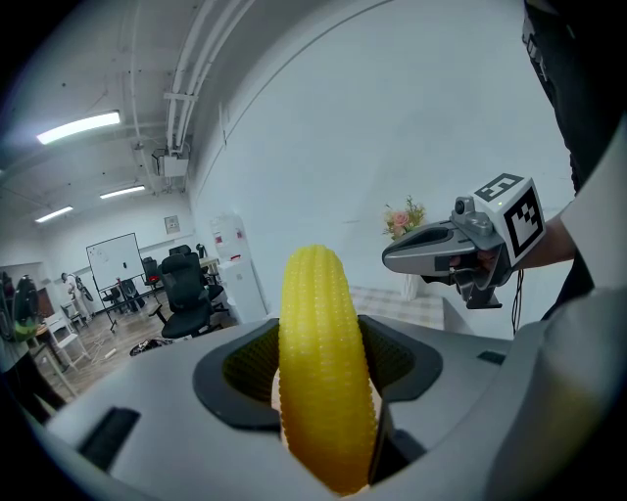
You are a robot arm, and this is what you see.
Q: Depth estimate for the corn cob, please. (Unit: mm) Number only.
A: 57
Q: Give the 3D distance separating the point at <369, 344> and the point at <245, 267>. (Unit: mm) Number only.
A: 1547
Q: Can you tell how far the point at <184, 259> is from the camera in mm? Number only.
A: 1358
